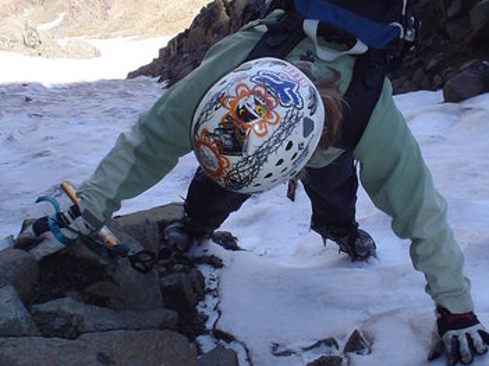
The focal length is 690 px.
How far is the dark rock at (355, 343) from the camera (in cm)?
331.2
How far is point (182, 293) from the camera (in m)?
3.590
